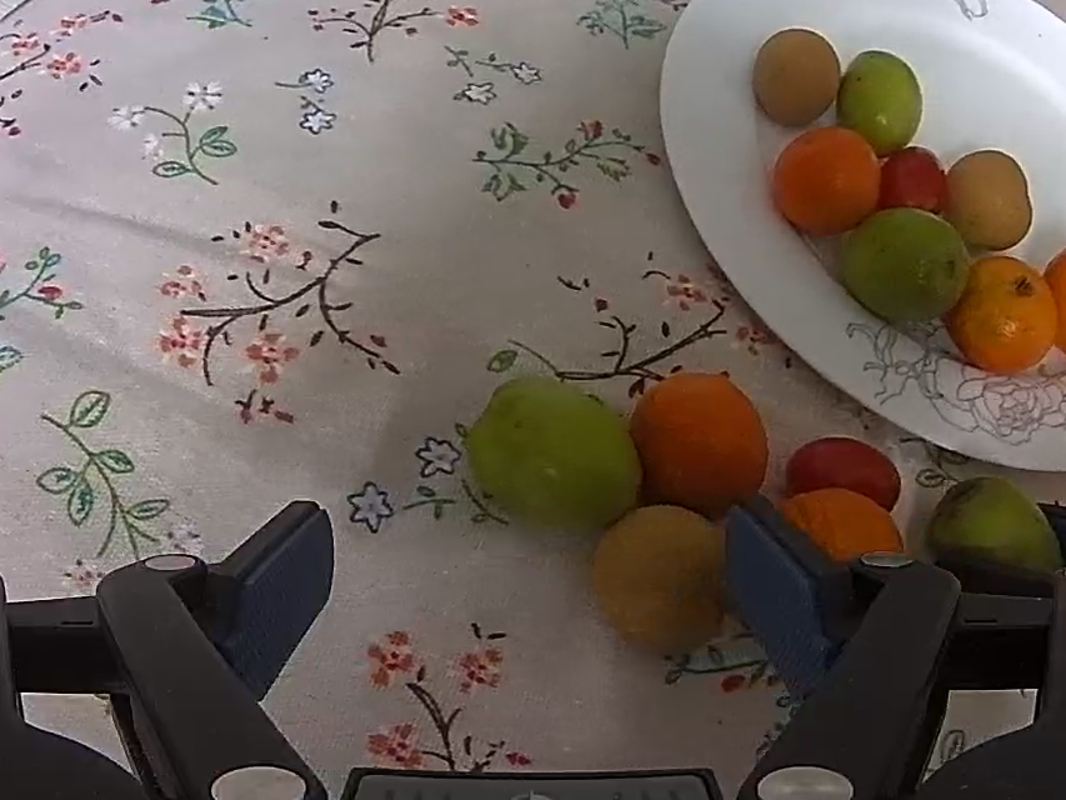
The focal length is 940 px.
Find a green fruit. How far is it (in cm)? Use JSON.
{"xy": [550, 454], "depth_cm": 18.3}
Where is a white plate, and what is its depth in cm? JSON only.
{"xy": [1009, 75], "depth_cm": 30.9}
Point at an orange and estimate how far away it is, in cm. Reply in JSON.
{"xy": [1002, 324], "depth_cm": 22.4}
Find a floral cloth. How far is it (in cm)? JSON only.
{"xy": [148, 189], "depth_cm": 22.2}
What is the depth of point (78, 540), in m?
0.17
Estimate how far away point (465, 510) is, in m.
0.20
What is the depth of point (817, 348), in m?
0.23
